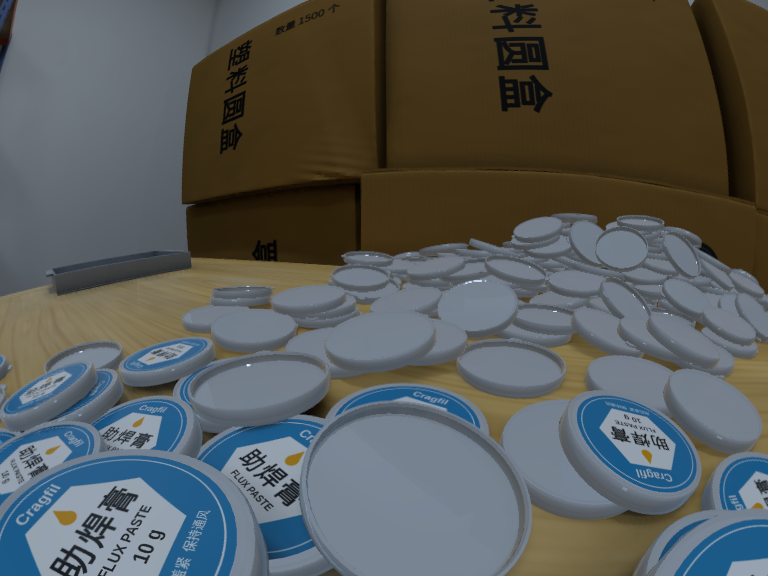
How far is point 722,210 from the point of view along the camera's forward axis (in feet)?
0.763

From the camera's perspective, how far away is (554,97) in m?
0.369

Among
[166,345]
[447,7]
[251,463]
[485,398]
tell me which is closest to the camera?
[251,463]

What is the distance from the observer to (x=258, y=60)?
1.782 ft

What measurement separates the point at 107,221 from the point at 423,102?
1488 millimetres

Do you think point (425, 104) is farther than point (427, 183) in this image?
Yes

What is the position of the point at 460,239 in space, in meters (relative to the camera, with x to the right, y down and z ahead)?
(0.102, -0.065, 0.409)

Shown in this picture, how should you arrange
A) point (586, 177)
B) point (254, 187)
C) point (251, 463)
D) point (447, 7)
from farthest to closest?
1. point (254, 187)
2. point (447, 7)
3. point (586, 177)
4. point (251, 463)

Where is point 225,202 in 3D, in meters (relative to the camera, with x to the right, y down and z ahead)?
(-0.408, -0.220, 0.718)

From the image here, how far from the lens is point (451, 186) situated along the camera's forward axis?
1.313ft

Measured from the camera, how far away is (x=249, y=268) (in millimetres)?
466

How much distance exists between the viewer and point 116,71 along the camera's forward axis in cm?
86.6

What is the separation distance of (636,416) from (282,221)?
2.200ft

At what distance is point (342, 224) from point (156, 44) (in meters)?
1.704

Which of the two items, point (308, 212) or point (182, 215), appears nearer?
point (308, 212)

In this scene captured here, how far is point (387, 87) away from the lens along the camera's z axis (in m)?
0.481

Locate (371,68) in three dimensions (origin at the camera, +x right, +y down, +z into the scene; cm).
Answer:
(-2.2, -38.1, 45.3)

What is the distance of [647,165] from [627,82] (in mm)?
138

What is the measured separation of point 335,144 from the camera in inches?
19.93

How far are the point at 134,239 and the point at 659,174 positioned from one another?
73.81 inches

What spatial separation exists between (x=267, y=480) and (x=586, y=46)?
0.612m

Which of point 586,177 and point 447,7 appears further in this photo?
point 447,7

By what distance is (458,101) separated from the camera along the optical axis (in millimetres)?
437
